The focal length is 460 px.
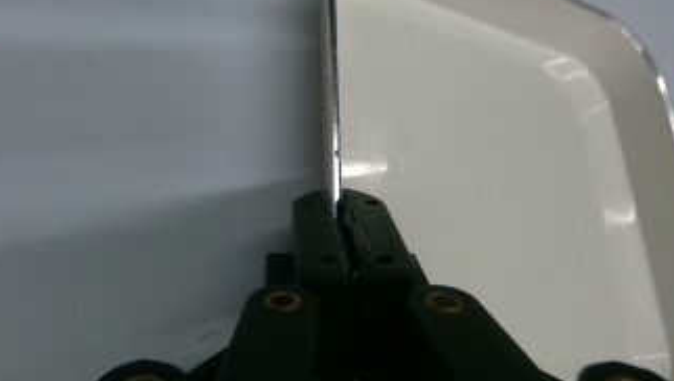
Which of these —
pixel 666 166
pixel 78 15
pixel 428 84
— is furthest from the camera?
pixel 666 166

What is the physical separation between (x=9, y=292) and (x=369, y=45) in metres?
0.15

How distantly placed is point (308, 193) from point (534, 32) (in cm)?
16.6

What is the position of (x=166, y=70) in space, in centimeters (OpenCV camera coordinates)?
(-4.5, -3.2, 11.6)

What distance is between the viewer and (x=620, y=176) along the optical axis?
0.23 metres

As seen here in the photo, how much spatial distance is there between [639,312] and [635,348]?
0.056ft

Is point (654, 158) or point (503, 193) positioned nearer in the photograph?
point (503, 193)

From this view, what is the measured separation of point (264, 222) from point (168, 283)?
0.03 meters

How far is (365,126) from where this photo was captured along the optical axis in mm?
171

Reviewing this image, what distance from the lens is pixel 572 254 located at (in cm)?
20.8

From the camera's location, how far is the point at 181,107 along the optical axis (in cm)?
11.6

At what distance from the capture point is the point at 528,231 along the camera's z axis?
198 mm

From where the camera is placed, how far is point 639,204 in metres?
0.23

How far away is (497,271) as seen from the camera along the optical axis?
0.18 m

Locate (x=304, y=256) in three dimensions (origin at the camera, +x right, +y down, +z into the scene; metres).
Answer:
(-0.006, 0.012, 0.082)

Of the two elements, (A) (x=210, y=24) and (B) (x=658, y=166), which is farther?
(B) (x=658, y=166)

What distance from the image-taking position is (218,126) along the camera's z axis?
12.0 centimetres

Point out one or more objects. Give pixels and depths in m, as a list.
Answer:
- dish [499,170]: 0.199 m
